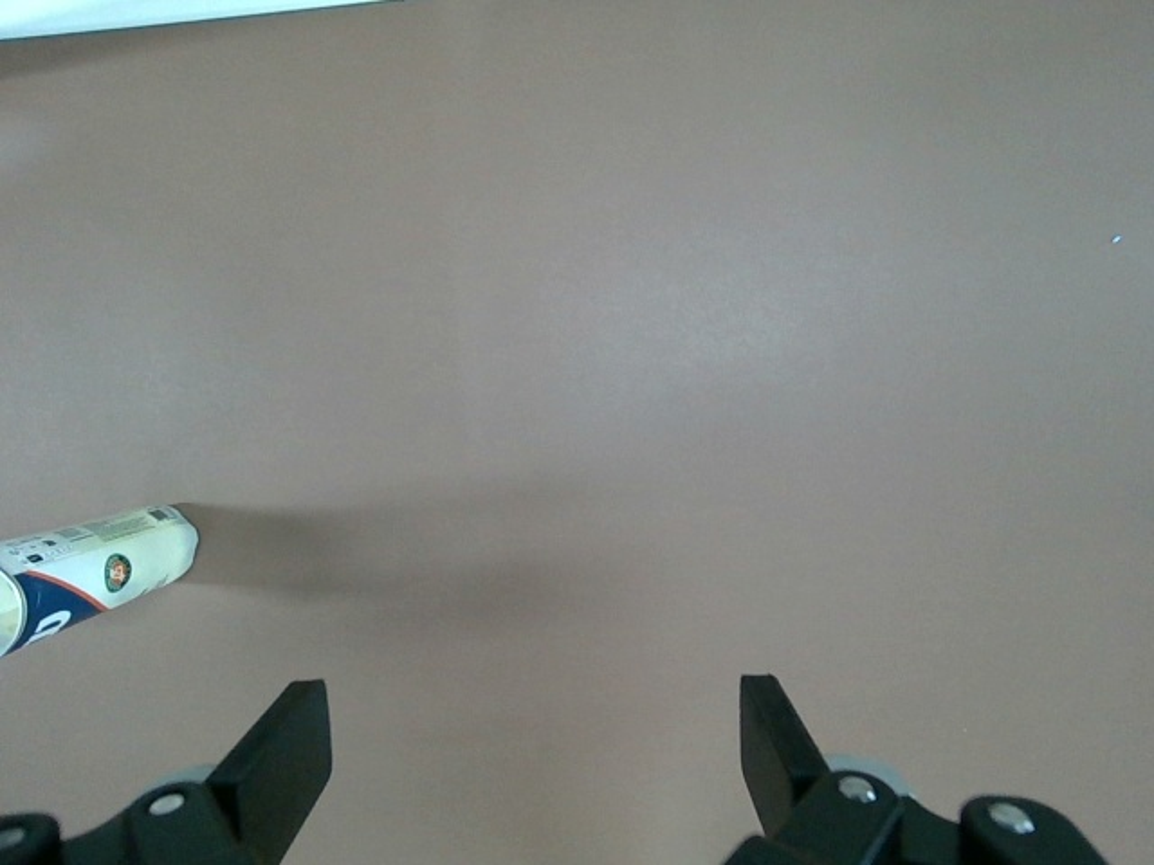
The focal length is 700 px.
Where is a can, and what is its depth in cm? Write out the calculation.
Location: (101, 568)
Edge pixels: (72, 527), (106, 609)
Apparent size = sqrt((106 - 72)^2 + (609 - 527)^2) = 89 px
Actual size: about 6.3 cm
Distance from the camera = focal length * actual size / apparent size = 700 * 6.3 / 89 = 49.6 cm
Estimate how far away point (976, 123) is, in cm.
59.3
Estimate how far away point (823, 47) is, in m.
0.59
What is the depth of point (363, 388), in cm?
62.4
